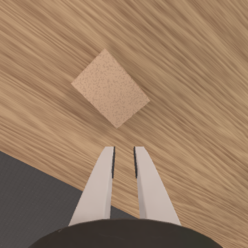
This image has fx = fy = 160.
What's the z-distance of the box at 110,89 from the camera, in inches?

5.9 in.

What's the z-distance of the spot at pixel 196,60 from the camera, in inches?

6.5 in.

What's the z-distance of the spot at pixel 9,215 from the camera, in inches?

51.1 in.

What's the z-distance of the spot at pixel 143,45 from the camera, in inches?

6.3 in.

